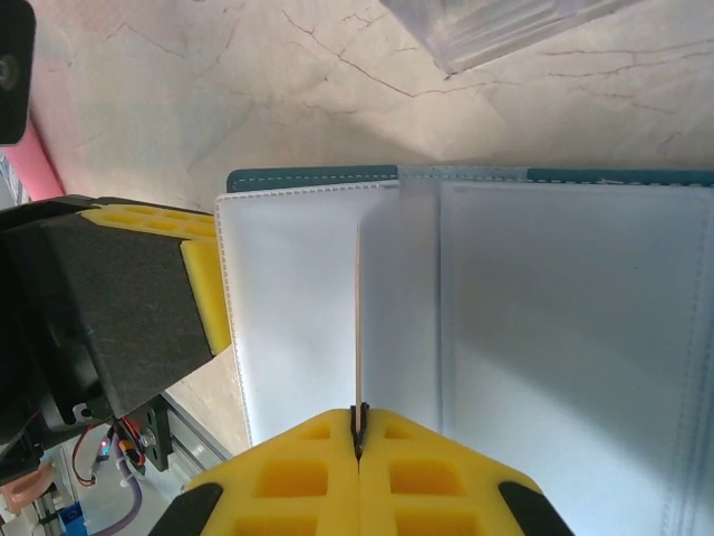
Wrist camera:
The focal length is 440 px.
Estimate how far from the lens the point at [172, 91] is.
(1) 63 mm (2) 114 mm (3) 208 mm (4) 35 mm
(3) 208 mm
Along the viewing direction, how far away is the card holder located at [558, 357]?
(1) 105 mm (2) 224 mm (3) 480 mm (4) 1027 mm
(1) 105 mm
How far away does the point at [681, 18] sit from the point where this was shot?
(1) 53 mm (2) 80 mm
(2) 80 mm
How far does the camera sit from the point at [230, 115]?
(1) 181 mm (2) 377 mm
(1) 181 mm
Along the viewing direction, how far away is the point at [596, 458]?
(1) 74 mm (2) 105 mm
(2) 105 mm
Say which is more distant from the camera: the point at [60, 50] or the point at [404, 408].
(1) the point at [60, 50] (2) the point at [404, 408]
(1) the point at [60, 50]
